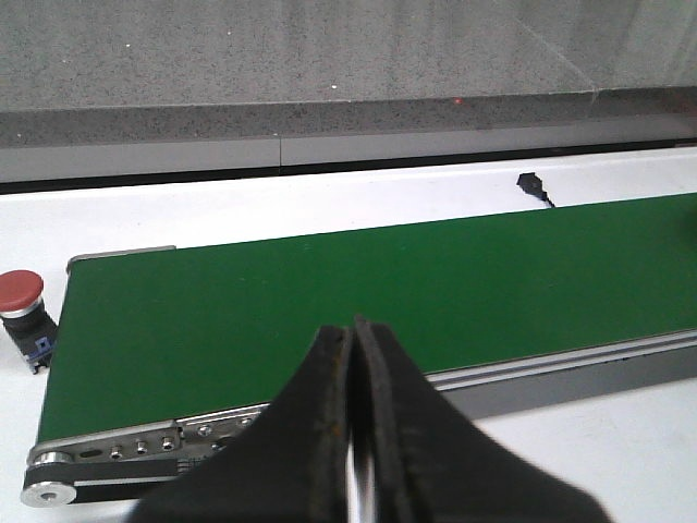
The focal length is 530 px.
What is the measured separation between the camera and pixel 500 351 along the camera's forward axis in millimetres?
372

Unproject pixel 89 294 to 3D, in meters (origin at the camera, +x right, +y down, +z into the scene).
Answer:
(-0.186, 0.041, 0.386)

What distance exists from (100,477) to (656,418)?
395 mm

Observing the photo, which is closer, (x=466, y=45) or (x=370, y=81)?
(x=370, y=81)

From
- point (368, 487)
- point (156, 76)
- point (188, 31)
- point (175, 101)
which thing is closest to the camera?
point (368, 487)

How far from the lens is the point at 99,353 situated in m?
0.349

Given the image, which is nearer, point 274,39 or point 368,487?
point 368,487

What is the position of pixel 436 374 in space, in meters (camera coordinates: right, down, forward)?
(0.058, 0.091, 0.356)

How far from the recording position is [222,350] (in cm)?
35.8

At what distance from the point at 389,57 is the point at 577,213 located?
0.995 ft

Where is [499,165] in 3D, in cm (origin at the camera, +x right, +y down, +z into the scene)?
(18.7, -9.0, 66.9)

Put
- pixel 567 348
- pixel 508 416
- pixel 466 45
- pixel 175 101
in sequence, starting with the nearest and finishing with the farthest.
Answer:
pixel 567 348 → pixel 508 416 → pixel 175 101 → pixel 466 45

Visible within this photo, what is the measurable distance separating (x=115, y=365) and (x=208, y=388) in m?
0.063

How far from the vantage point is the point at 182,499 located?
0.187ft

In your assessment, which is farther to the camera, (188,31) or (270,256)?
(188,31)

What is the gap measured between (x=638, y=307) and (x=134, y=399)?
36.3cm

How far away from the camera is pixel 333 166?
2.087 feet

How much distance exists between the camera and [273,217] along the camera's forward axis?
1.860 ft

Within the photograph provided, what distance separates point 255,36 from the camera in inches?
25.89

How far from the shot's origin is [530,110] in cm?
63.1

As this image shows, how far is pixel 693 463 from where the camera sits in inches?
15.43

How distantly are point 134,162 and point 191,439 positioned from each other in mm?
356

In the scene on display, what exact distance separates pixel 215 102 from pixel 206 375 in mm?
309
